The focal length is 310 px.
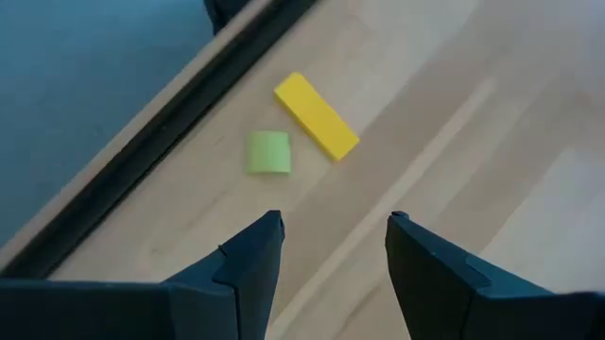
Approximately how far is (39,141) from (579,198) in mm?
1285

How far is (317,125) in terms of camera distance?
23.5 cm

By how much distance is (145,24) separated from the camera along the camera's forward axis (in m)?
1.020

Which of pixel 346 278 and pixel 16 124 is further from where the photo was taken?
pixel 16 124

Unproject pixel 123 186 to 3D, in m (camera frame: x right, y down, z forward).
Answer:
(-0.130, 0.009, 0.218)

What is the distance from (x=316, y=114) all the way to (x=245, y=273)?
18.4 cm

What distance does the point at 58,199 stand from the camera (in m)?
0.212

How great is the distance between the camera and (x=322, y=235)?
0.241 meters

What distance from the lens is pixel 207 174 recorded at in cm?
23.4

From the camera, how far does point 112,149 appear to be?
0.708 ft

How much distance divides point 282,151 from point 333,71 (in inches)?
3.15

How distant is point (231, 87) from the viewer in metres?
0.239

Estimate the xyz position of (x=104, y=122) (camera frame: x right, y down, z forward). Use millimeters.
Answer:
(-648, -165, 980)

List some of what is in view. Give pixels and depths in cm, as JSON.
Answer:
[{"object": "small light green block", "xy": [269, 152], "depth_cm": 23.1}]

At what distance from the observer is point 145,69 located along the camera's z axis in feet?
3.307

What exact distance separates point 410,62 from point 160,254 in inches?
9.93

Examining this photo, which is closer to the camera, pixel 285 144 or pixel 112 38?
pixel 285 144

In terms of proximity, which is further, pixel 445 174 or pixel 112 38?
pixel 112 38
